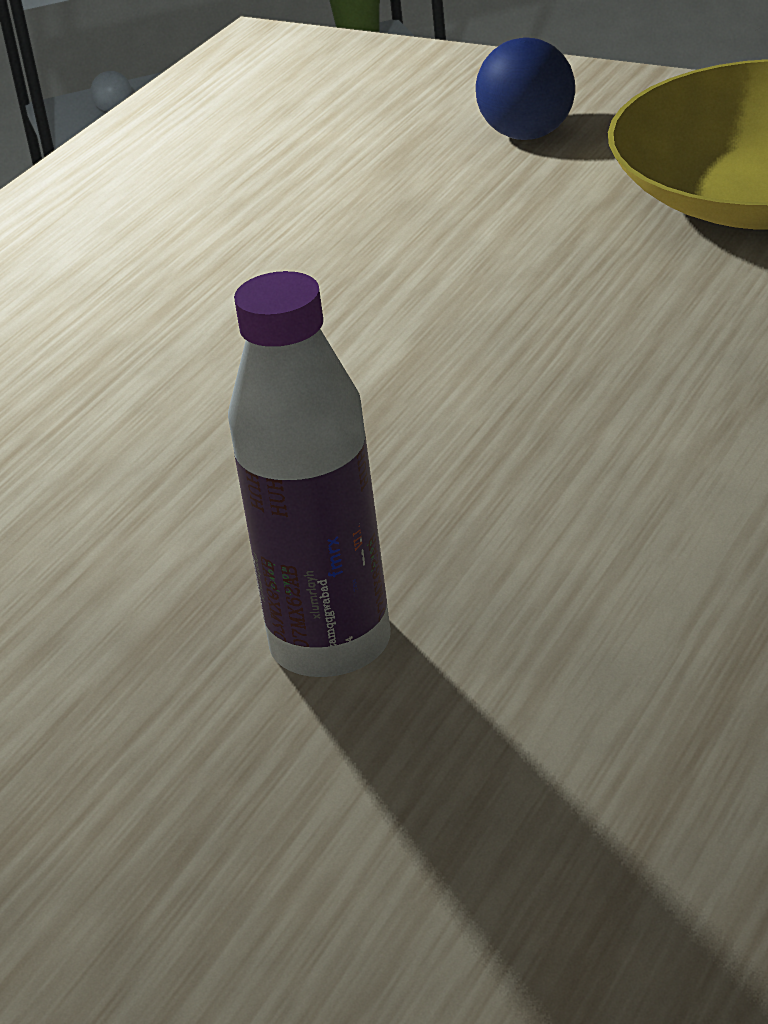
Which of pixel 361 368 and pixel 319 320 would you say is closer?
pixel 319 320

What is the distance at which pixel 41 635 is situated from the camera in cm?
79.3

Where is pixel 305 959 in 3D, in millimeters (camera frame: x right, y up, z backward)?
(-26, -147, -640)

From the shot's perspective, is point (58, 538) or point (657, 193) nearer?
point (58, 538)

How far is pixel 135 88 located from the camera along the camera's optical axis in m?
2.736

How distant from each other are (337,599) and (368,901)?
12.5 cm

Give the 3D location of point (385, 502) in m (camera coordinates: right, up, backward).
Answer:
(0.001, 0.004, -0.844)

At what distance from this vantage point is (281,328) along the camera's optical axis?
673mm

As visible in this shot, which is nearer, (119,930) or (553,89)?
(119,930)

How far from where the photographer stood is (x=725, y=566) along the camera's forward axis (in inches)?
30.86

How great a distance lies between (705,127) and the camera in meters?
1.078

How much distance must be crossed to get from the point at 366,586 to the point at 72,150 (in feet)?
1.730

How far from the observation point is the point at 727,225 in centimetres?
98.8

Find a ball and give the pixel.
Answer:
(525, 88)

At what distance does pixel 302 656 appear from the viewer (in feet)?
2.461

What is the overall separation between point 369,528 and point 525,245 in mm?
331

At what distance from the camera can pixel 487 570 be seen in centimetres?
79.8

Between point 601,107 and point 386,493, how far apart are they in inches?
15.48
